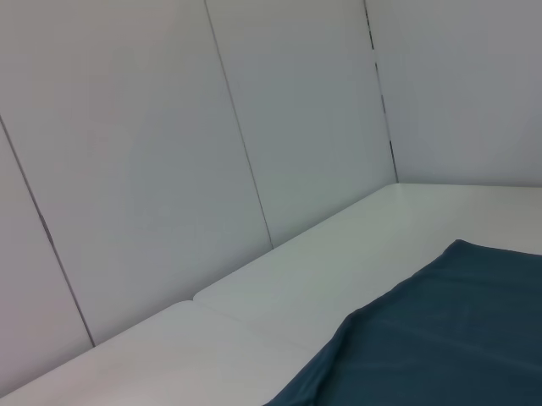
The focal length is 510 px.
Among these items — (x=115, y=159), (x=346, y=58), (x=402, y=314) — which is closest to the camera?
(x=402, y=314)

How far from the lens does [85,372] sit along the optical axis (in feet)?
2.540

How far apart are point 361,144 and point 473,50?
307 millimetres

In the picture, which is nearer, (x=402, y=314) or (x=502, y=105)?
(x=402, y=314)

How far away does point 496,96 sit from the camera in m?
0.966

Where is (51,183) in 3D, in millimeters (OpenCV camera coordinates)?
(-348, -32, 803)

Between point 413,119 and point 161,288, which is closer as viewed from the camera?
point 161,288

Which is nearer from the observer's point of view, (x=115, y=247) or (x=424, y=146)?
(x=115, y=247)

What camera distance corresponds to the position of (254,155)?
100.8 centimetres

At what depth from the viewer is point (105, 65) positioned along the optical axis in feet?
2.716

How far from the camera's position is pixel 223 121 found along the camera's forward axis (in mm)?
959

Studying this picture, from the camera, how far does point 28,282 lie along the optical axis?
80.1 cm

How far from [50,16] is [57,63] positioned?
0.226 ft

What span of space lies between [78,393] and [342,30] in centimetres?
84.9

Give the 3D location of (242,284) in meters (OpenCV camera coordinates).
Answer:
(-0.060, 0.145, 0.921)

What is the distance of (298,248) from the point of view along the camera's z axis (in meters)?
1.013

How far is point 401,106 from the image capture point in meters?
1.152

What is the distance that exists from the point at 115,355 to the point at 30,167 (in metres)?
0.315

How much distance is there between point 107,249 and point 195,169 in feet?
0.680

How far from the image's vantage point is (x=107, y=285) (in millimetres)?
873

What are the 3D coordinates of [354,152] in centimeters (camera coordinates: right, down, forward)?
(17.8, -11.7, 116.1)

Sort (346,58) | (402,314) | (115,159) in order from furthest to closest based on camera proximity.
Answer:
(346,58), (115,159), (402,314)

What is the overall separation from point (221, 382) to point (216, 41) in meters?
0.594
